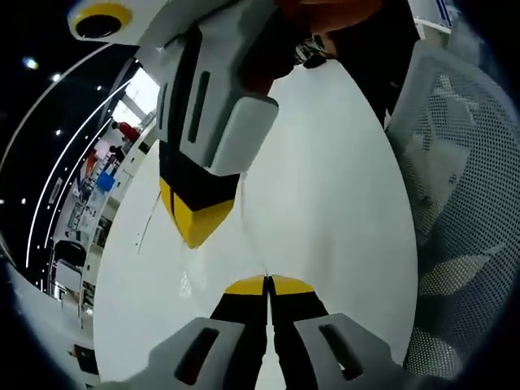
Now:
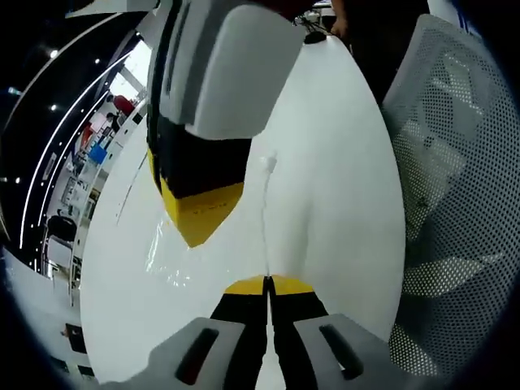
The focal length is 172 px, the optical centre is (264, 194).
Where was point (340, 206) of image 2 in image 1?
[359, 219]
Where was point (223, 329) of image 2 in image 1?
on the gripper
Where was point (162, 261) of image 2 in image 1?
[197, 284]
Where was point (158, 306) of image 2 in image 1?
hidden
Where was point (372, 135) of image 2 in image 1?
[378, 153]
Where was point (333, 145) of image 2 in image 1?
[347, 166]
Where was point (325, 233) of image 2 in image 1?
[350, 242]
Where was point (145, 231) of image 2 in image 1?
[174, 258]
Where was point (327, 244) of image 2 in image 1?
[352, 251]
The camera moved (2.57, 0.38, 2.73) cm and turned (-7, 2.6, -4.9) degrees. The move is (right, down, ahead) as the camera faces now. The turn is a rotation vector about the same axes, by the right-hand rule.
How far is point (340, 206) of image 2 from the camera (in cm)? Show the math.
Same point in image 1: (359, 219)
Lens distortion: too large to triangulate
Depth ≈ 14.8 cm
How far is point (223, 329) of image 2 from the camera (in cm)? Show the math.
Same point in image 1: it moves with the camera, so can't triangulate
Depth ≈ 5.0 cm
